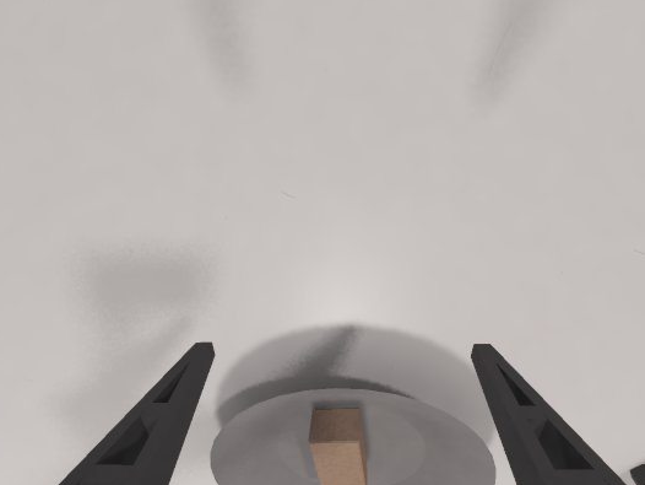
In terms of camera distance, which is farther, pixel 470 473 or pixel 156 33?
pixel 470 473

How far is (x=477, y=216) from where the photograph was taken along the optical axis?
0.482ft

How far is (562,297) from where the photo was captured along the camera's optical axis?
0.163 metres

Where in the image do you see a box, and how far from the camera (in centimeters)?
(339,453), 19.9 centimeters

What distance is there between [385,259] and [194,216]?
89mm

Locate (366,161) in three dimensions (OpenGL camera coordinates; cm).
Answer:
(1.8, 3.2, -14.0)

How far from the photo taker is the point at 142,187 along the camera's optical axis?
0.510ft

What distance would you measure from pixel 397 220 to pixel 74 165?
140 mm

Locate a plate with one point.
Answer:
[402,464]

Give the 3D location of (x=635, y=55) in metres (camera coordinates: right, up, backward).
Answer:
(0.105, 0.062, -0.113)

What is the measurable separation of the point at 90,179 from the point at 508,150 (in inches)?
6.85

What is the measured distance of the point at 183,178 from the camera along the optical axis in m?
0.152

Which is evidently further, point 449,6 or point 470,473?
point 470,473

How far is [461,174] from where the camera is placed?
0.455ft

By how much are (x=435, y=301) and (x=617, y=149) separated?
9.5 centimetres

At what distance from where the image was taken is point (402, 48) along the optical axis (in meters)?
0.119

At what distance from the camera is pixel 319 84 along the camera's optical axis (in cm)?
12.8

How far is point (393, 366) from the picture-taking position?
19.6 cm
